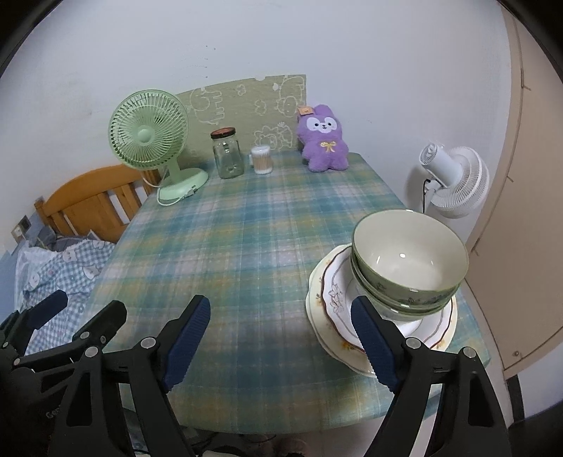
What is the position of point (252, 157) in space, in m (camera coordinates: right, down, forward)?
(-0.077, -0.235, 0.577)

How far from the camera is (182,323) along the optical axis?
85 millimetres

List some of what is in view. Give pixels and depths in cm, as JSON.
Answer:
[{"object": "white fan", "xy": [454, 176], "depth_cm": 53.7}, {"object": "bowls", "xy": [408, 257], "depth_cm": 22.1}]

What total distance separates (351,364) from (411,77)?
2.805ft

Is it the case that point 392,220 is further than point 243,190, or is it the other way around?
point 243,190

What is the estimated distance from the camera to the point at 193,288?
32.9 cm

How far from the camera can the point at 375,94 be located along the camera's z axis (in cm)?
55.4

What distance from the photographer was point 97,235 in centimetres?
82.2

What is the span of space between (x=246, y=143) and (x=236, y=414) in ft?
2.354

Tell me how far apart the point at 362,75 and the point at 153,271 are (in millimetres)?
794

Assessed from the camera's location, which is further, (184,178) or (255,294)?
(184,178)

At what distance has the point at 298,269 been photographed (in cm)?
34.0

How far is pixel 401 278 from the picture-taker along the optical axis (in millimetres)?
214

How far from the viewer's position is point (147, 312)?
0.295 metres

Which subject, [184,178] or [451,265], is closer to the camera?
[451,265]

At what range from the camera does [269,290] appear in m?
0.316

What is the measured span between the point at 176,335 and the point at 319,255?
0.992 feet

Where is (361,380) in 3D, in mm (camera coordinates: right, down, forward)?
(97, 165, 205)
